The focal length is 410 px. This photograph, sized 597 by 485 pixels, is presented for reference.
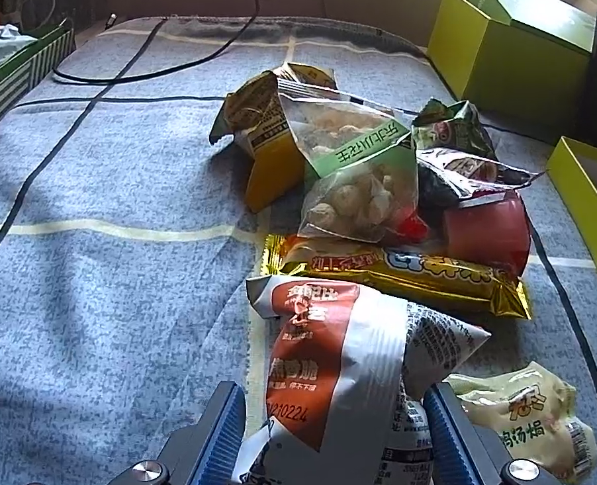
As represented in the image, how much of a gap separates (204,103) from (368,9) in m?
0.399

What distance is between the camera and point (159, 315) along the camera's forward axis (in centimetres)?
16.7

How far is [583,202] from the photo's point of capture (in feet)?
0.775

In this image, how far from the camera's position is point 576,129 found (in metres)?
0.333

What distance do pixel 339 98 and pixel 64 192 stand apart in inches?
6.72

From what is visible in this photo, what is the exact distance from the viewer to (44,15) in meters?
0.415

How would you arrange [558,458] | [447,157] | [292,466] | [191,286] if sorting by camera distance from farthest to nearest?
[447,157] → [191,286] → [558,458] → [292,466]

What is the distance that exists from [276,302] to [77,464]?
0.322 ft

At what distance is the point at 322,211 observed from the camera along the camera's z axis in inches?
6.86

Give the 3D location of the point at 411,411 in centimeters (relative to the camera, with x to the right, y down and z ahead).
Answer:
(2.9, 4.3, 9.5)

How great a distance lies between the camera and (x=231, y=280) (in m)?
0.184

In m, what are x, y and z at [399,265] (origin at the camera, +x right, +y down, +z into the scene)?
(0.044, 0.010, 0.173)

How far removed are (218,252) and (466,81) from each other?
0.301 m

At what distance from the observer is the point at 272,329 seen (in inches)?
6.59

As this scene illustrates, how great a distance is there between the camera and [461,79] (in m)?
0.359

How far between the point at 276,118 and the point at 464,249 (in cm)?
12.0

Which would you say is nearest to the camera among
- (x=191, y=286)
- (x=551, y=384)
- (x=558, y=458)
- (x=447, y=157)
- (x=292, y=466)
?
(x=292, y=466)

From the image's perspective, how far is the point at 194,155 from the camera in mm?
253

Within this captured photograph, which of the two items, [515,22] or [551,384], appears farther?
[515,22]

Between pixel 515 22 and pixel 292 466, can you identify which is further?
pixel 515 22

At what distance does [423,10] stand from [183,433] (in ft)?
2.146

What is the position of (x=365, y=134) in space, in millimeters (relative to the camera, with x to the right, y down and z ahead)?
(31, -52, 190)

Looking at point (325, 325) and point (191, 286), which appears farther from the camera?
point (191, 286)
